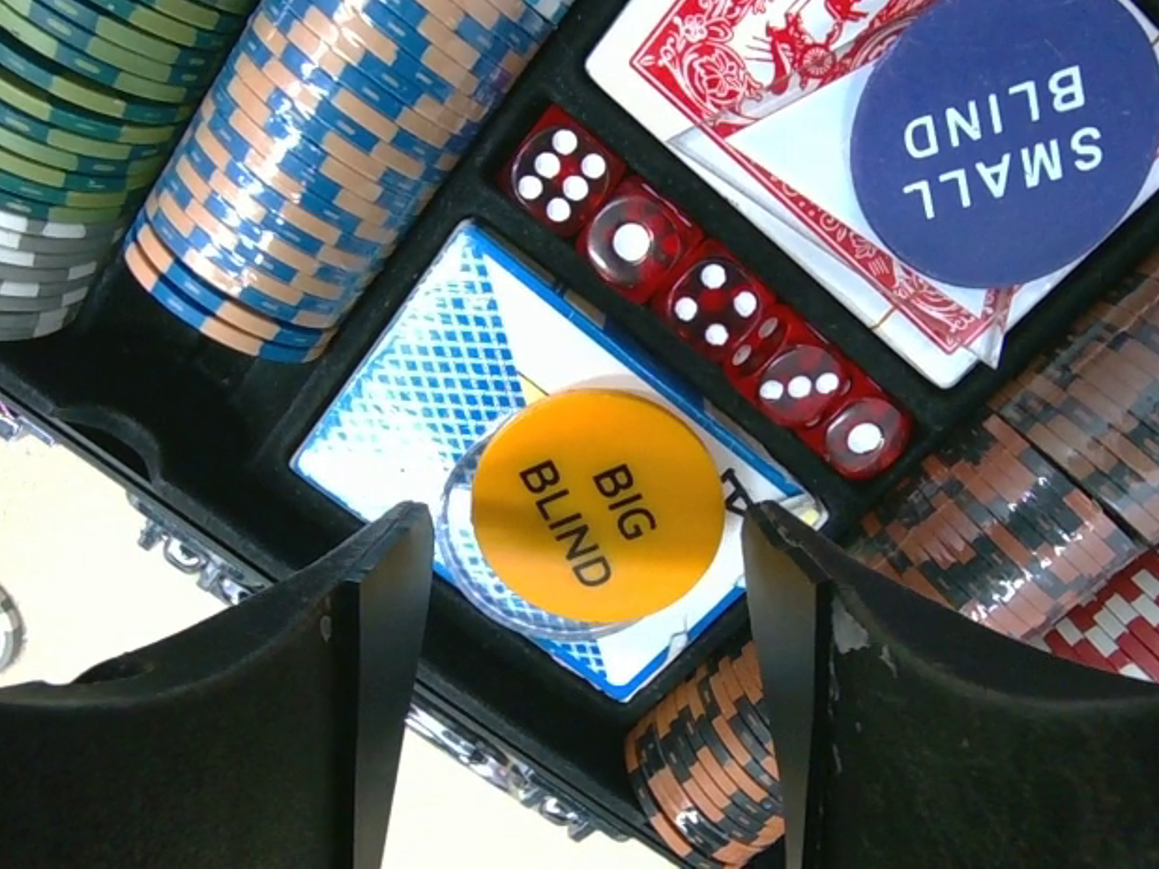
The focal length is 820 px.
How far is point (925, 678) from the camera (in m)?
0.070
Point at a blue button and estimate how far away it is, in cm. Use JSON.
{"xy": [1013, 96], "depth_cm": 12.7}
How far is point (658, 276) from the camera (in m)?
0.150
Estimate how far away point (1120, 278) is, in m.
0.143
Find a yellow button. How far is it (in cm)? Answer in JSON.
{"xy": [594, 486], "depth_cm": 15.3}
